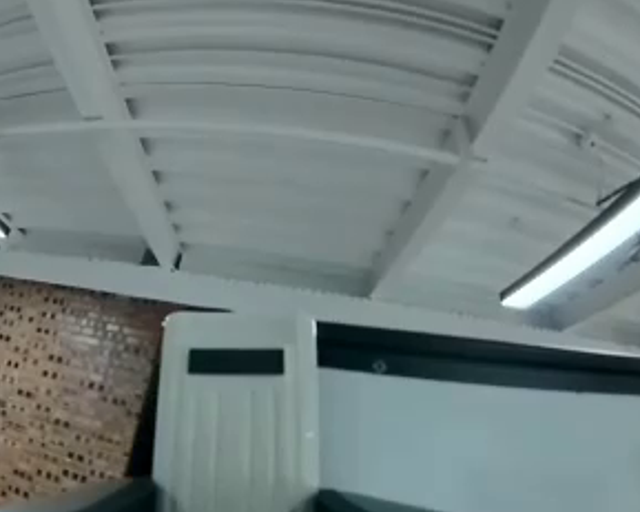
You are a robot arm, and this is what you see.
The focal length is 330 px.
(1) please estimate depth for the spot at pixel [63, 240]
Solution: 2.36 meters
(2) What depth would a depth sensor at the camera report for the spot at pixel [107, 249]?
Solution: 2.39 meters
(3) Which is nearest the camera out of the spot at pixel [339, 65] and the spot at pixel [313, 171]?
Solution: The spot at pixel [339, 65]
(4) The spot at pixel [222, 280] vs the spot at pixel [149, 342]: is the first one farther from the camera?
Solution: Yes
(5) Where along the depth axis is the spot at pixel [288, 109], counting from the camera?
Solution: 1.46 meters
